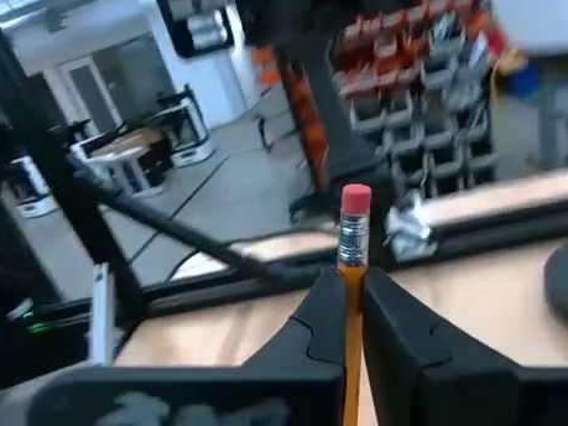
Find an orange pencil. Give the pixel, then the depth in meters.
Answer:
(353, 281), 0.096 meters

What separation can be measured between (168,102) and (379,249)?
5.090 metres

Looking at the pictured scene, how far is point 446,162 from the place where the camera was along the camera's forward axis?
198.5 cm

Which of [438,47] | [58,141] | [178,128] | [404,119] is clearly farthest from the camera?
[178,128]

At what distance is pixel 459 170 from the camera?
1.966 meters

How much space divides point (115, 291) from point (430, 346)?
59.5 centimetres

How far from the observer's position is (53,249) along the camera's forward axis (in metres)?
3.902

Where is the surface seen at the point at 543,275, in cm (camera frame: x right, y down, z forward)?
(26.4, 6.3, 38.6)

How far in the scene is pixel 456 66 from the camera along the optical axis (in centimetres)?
177.3

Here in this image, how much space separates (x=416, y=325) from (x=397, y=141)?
2029mm

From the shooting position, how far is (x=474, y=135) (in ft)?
6.230

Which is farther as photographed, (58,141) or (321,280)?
(58,141)

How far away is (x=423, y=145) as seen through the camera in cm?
195.0

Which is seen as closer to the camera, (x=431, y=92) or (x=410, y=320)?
(x=410, y=320)

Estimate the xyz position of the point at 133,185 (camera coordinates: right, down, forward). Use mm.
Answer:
(-1631, -303, 4468)

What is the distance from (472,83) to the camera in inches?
70.99

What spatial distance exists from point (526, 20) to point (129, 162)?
4.509 meters

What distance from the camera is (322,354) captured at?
0.061m
